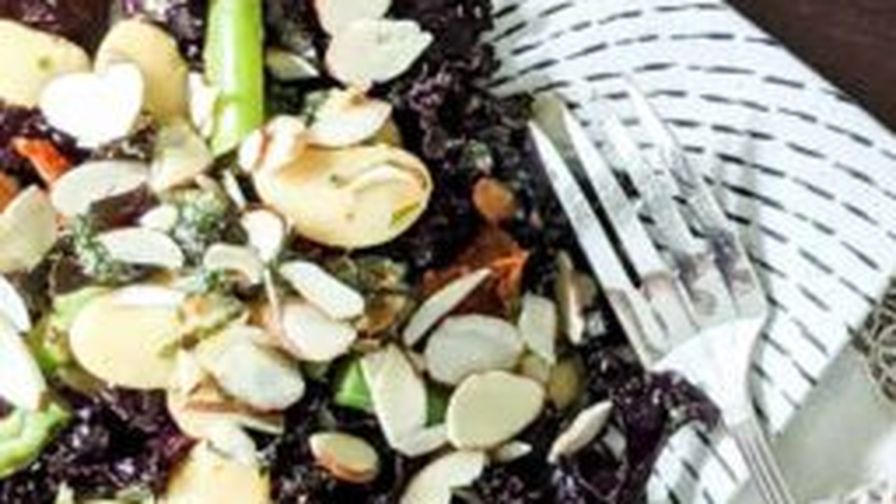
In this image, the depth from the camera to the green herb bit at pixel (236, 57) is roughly 76.0 centimetres.
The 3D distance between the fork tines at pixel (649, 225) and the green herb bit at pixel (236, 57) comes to 9.2 centimetres.
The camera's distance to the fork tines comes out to 77.0 centimetres.
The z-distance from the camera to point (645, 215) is 77.0 centimetres.
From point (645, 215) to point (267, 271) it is 7.9 centimetres.
